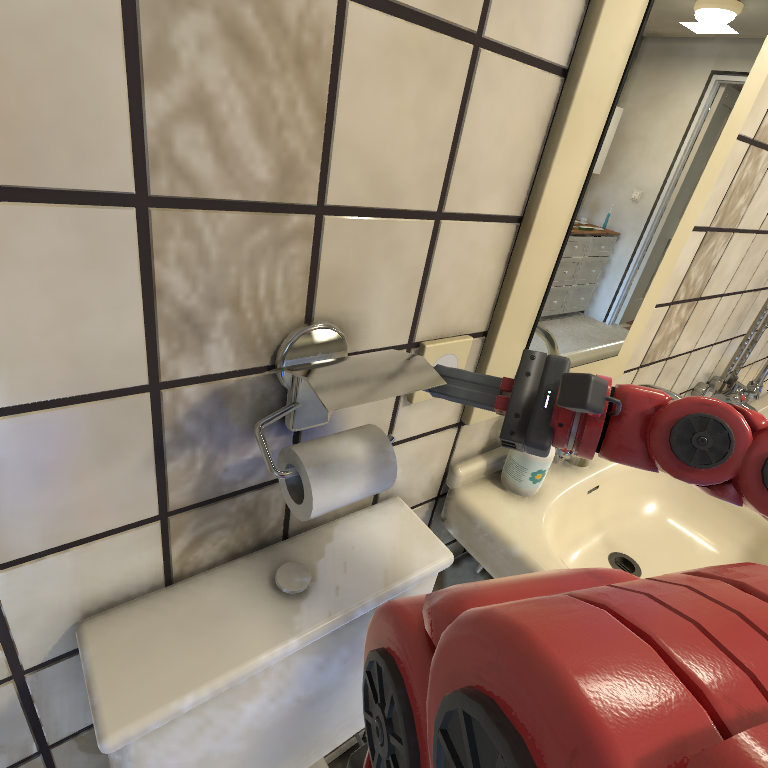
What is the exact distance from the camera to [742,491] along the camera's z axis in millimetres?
323

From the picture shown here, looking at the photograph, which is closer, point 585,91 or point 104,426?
point 104,426

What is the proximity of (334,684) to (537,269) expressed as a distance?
58.7 cm

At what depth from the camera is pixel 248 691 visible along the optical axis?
19.11 inches

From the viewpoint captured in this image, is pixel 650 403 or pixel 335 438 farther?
pixel 335 438

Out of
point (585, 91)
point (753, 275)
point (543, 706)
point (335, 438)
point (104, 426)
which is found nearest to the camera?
point (543, 706)

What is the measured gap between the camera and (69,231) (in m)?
0.311

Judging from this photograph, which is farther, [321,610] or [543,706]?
[321,610]

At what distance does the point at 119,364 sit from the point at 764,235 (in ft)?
4.427

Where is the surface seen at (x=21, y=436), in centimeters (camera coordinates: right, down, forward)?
(-27.1, 3.9, 35.6)

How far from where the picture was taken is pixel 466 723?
83mm

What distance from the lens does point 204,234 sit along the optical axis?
0.361 m

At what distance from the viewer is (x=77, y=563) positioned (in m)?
0.439

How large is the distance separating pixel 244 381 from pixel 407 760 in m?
0.376

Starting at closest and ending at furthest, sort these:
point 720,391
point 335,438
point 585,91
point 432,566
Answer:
point 335,438, point 585,91, point 432,566, point 720,391

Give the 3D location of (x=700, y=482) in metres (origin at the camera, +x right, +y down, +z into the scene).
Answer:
(0.220, 0.068, 0.331)

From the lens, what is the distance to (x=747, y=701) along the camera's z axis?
70 millimetres

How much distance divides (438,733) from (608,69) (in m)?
0.619

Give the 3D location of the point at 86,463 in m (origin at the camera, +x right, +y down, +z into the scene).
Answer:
(-0.248, 0.066, 0.396)

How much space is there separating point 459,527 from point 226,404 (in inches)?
17.99

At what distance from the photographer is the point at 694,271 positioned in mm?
962

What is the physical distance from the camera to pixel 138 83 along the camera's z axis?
0.295 meters

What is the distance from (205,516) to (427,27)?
49.9 cm
